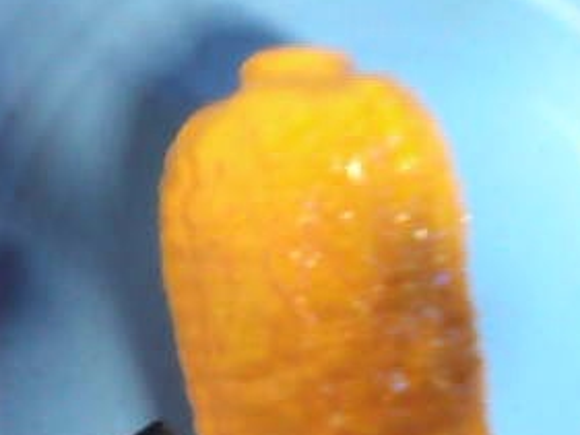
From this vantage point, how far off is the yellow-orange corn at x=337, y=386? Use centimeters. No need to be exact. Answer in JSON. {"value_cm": 15}
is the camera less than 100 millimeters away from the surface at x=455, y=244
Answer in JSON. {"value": false}
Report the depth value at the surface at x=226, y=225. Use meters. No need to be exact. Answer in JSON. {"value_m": 0.15}
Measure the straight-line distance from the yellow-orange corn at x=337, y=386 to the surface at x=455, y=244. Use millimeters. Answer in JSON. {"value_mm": 32}
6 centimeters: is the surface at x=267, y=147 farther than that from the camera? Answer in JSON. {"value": true}
